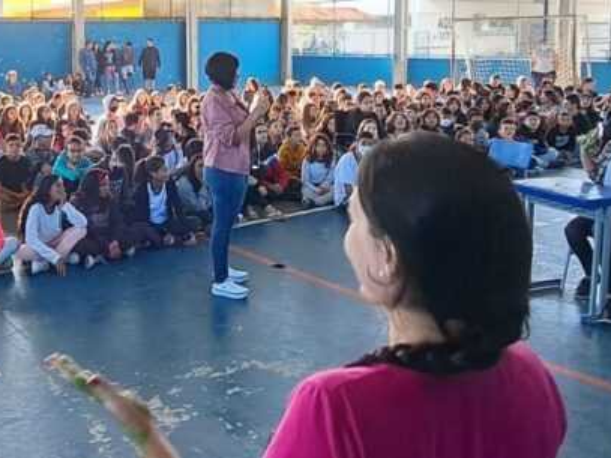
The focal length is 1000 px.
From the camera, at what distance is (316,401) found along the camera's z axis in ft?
3.64

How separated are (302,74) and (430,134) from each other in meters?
28.3

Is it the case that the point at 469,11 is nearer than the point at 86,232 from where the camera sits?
No

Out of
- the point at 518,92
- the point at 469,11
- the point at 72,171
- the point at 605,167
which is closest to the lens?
the point at 605,167

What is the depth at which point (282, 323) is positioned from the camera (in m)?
5.75

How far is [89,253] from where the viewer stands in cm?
734

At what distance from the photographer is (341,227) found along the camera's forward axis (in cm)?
857

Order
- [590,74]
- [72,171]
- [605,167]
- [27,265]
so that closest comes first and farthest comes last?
[605,167] → [27,265] → [72,171] → [590,74]

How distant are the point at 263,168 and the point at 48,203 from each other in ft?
9.33

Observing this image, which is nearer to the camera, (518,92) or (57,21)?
(518,92)

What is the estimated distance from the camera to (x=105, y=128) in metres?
10.6

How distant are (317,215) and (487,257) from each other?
8063mm

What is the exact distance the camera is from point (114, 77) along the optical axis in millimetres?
24340

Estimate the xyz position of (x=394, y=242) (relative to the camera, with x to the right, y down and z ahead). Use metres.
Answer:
(0.10, 0.02, 1.13)

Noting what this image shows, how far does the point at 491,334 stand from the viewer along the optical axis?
1143 mm

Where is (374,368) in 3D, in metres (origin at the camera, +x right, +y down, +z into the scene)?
(0.08, 0.16, 1.13)

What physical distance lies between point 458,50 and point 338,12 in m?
7.18

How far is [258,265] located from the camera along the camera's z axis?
7.21 meters

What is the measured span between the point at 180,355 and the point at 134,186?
3.02 metres

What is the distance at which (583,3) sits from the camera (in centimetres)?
2996

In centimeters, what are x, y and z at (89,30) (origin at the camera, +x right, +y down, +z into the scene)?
(-514, -475, 2463)

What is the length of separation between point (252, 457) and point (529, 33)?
19535 millimetres

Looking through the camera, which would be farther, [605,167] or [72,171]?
[72,171]
